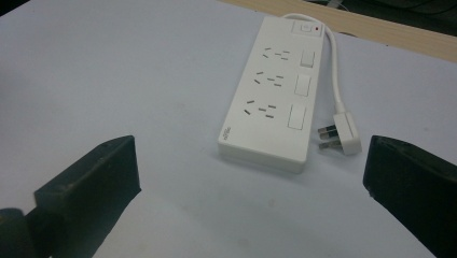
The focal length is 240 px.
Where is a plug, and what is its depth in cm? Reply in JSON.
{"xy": [343, 130], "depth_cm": 21.7}
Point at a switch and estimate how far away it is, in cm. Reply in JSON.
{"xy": [298, 109], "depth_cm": 24.1}
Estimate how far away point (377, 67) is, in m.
0.30
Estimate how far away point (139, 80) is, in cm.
31.3
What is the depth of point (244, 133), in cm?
23.0
